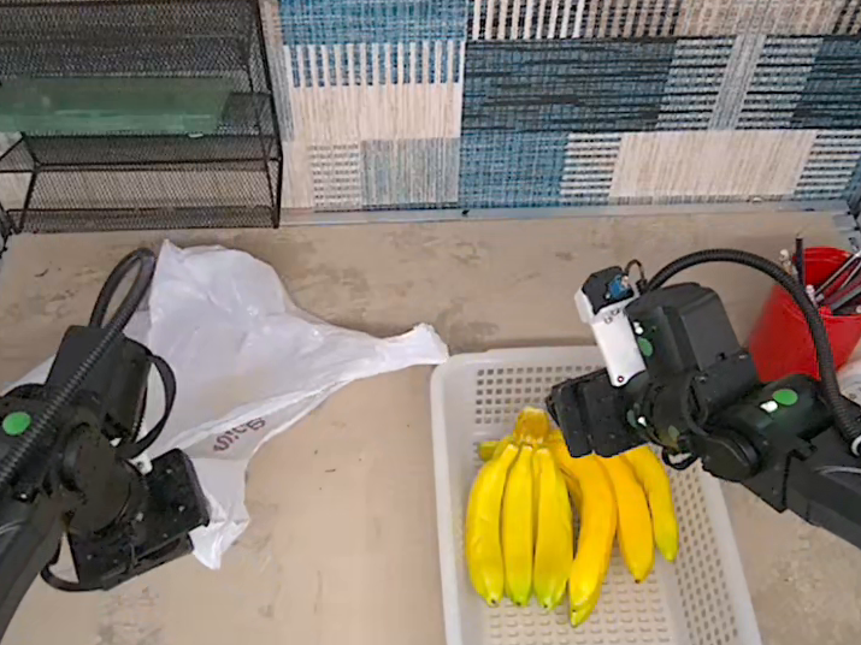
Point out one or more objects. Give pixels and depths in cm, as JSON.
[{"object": "black wire mesh shelf", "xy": [134, 93], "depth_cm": 106.0}, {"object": "green board on shelf", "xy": [18, 107], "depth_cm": 100.6}]
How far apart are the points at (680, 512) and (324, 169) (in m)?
0.626
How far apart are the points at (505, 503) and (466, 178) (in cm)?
49.8
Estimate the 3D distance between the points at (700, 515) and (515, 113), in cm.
54.9
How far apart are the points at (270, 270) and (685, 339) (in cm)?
56.1
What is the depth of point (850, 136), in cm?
119.4
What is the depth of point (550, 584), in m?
0.818
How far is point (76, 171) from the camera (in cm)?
119.9
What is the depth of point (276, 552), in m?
0.938
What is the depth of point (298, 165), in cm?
120.6
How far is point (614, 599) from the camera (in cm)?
89.3
